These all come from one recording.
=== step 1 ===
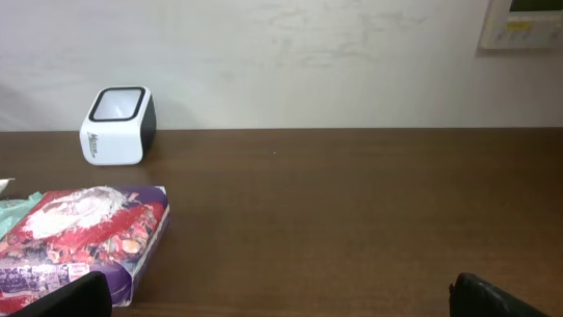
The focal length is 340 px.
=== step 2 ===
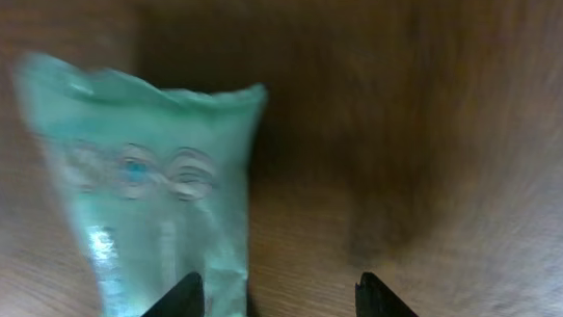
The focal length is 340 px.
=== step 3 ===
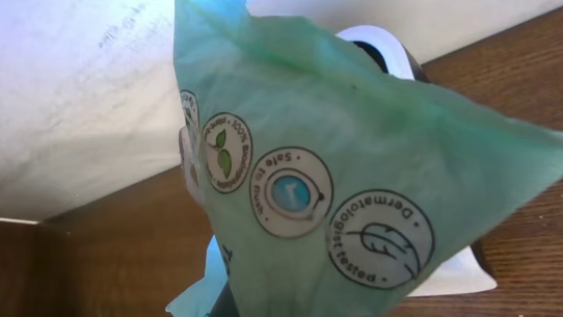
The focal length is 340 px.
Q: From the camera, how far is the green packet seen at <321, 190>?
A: roughly 2.5 inches
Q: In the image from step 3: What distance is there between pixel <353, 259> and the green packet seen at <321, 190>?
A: roughly 0.5 inches
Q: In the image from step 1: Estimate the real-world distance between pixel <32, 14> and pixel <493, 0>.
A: roughly 28.9 inches
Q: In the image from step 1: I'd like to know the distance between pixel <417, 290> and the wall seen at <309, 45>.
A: roughly 16.3 inches
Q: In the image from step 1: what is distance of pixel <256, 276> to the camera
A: roughly 12.5 inches
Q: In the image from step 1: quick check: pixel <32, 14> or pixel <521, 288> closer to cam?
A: pixel <521, 288>
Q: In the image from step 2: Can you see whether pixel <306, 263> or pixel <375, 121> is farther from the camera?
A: pixel <306, 263>
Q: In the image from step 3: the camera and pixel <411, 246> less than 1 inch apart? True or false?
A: false
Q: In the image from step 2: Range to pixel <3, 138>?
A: roughly 7.8 inches
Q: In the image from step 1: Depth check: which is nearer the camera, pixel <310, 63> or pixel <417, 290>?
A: pixel <417, 290>
